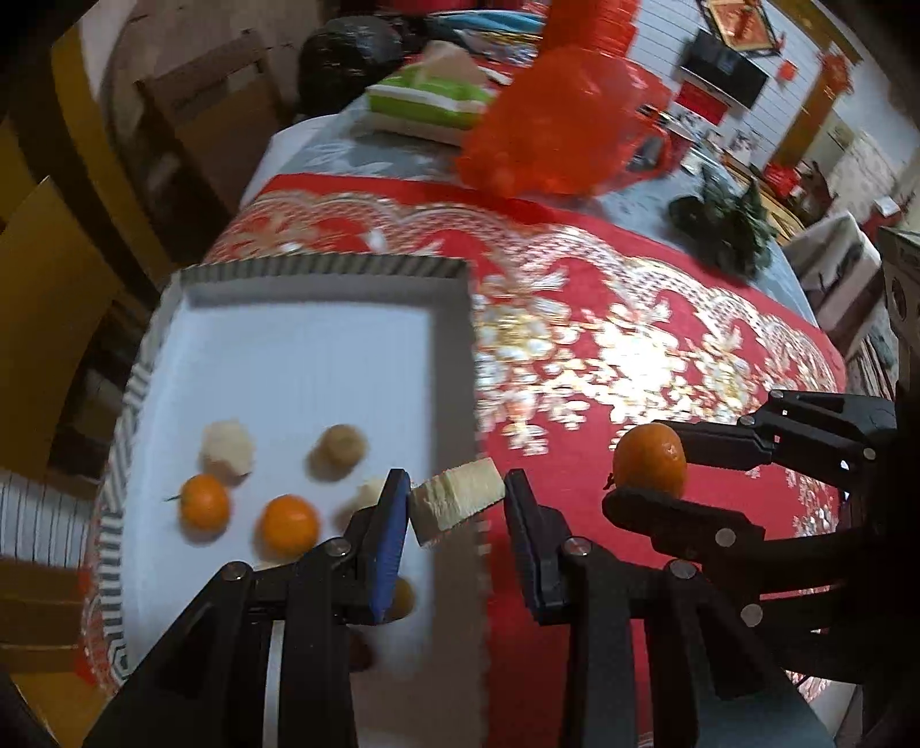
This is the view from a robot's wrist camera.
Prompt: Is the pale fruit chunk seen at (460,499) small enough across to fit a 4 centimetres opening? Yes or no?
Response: Yes.

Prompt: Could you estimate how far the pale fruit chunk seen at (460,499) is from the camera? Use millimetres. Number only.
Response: 101

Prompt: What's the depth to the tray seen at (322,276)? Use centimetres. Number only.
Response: 22.2

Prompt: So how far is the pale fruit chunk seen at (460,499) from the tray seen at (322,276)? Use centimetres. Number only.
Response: 18.8

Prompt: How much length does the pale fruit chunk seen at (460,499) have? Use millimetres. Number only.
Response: 32

